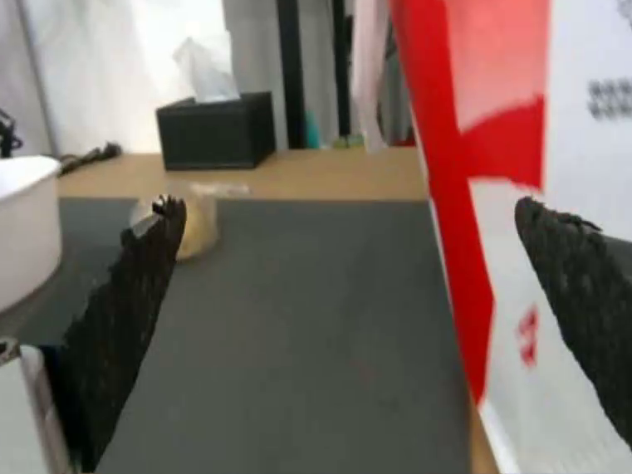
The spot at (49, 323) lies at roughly 8.0 cm from the camera.
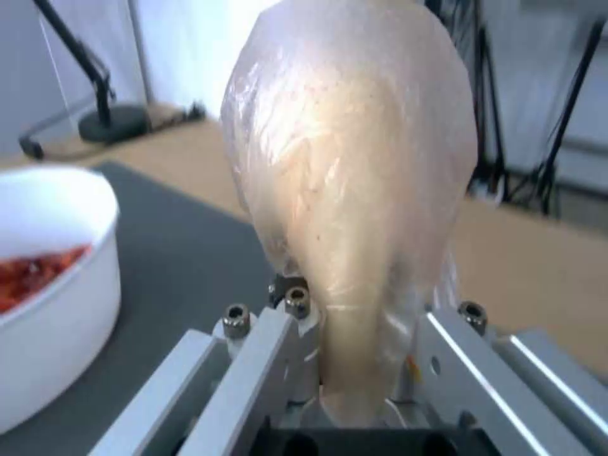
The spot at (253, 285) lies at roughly 38.5 cm from the camera.
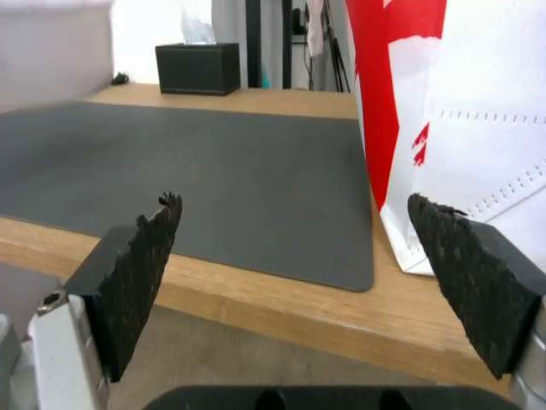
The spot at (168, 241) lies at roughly 12.1 cm from the camera.
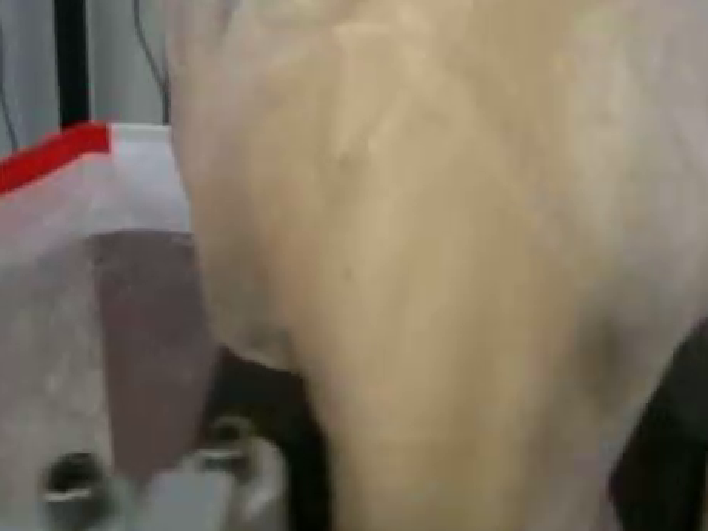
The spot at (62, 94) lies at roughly 134.2 cm from the camera.
